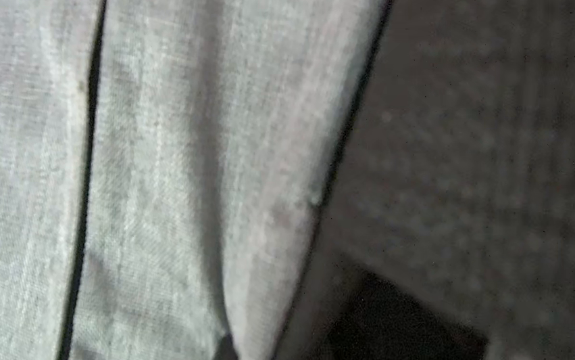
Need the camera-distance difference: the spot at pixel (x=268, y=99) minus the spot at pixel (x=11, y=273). -2.8 centimeters
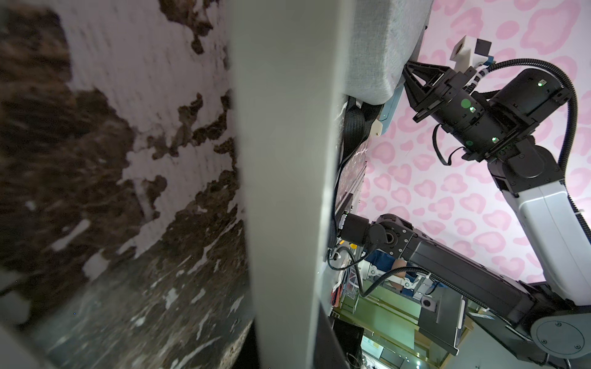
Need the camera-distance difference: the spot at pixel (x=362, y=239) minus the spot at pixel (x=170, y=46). 37.7 centimeters
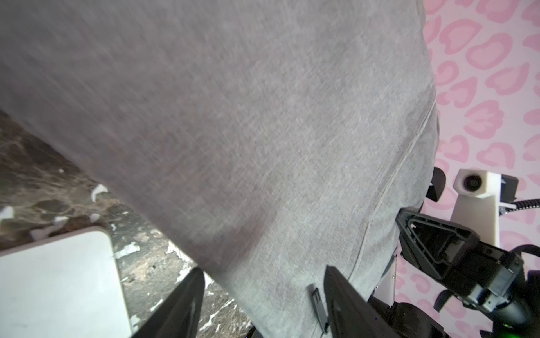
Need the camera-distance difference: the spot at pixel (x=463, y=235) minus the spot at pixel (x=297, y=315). 7.4 centimeters
